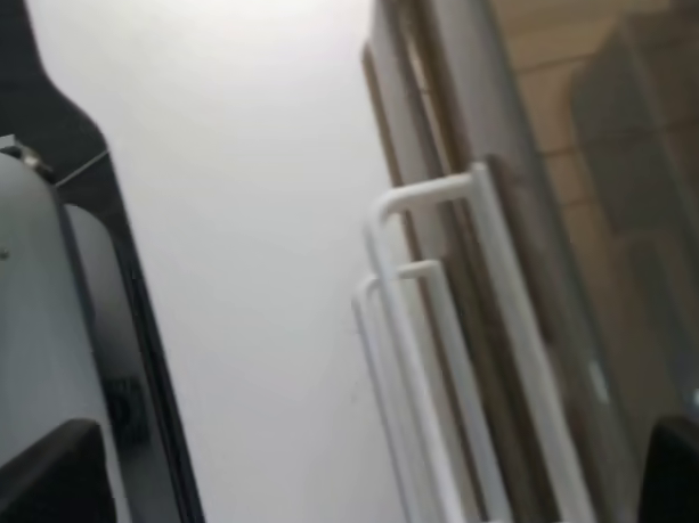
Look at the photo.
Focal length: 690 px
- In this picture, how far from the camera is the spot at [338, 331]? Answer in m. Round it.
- 0.41 metres, roughly.
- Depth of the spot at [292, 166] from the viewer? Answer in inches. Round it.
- Roughly 17 inches.
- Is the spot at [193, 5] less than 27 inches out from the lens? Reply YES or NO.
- YES
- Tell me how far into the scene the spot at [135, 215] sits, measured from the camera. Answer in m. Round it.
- That's 0.41 metres.
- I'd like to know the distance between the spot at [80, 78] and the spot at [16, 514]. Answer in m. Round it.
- Somewhere around 0.38 metres.
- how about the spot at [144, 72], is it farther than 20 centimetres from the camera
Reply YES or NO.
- YES
